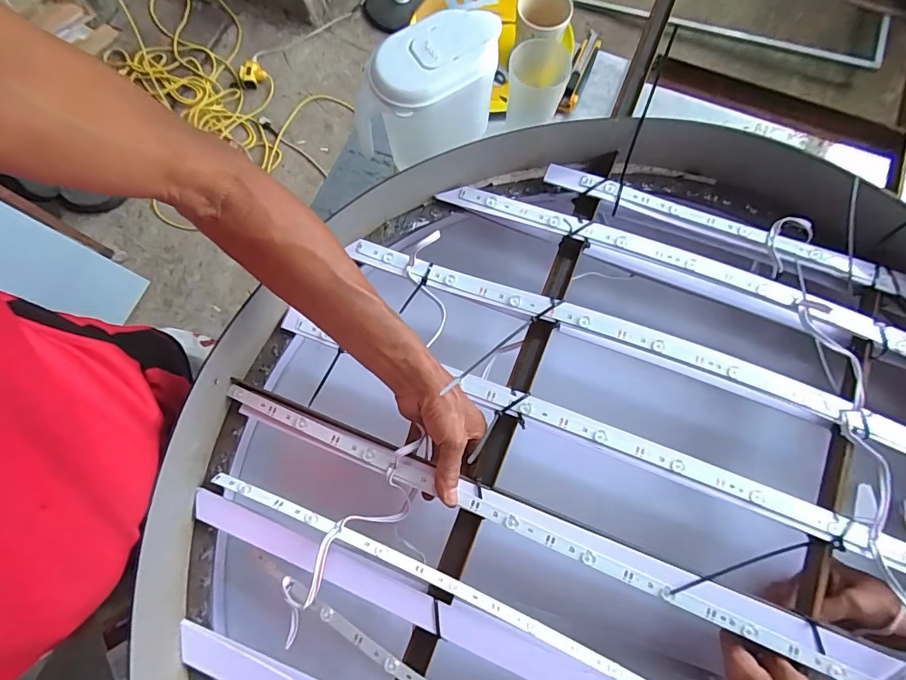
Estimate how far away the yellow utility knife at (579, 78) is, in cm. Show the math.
Opposite edges: (594, 32), (561, 114)
Physical size across the view ≈ 13.1 cm
Size in pixels = √((594 - 561)² + (114 - 32)²) = 88 px
Focal length ≈ 450 px
Depth = focal length · physical size / size in pixels = 450 · 13.1 / 88 = 67.0 cm
